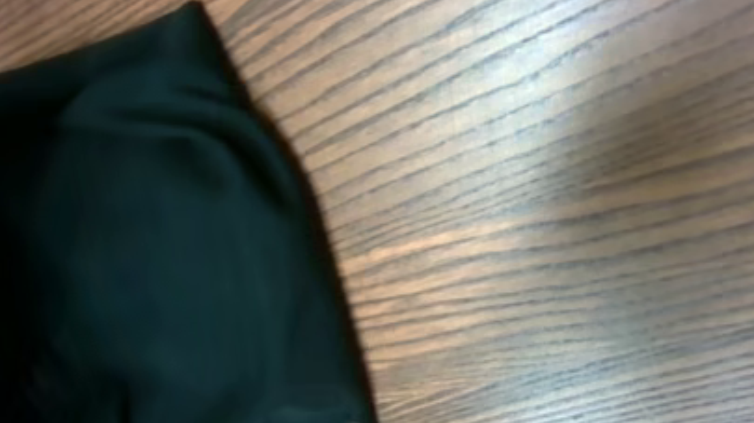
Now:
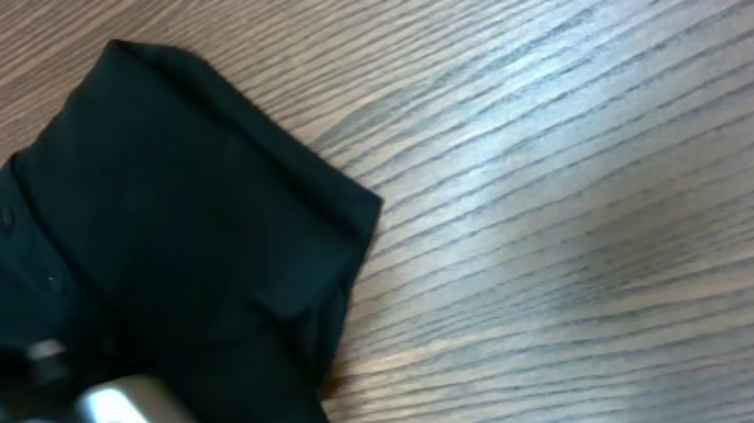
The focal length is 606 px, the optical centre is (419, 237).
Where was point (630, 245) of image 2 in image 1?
[594, 136]
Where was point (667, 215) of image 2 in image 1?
[638, 99]
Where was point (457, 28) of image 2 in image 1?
out of view
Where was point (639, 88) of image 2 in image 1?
out of view
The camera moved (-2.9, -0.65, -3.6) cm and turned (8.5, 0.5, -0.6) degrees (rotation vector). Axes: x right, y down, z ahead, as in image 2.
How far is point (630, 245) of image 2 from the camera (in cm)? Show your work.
In image 1: (594, 136)
Lens distortion: small
Corrected for the turn = (594, 136) rotated by (-8.5, -0.5, 0.6) degrees = (587, 229)
Parallax in x = 587 − 630 = -43 px
Pixels from centre = 587 − 419 = 168 px
Depth = (focal length × move right − pixels from centre × move ahead) / parallax = (606 × (-2.9) − 168 × (-3.6)) / (-43) = (-1757.4 − (-604.8)) / (-43) = -1152.6 / (-43) = 26.8 cm
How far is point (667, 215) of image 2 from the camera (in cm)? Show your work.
In image 1: (638, 99)
Lens distortion: small
Corrected for the turn = (638, 99) rotated by (-8.5, -0.5, 0.6) degrees = (628, 194)
Parallax in x = 628 − 667 = -39 px
Pixels from centre = 628 − 419 = 209 px
Depth = (focal length × move right − pixels from centre × move ahead) / parallax = (606 × (-2.9) − 209 × (-3.6)) / (-39) = (-1757.4 − (-752.4)) / (-39) = -1005 / (-39) = 25.8 cm
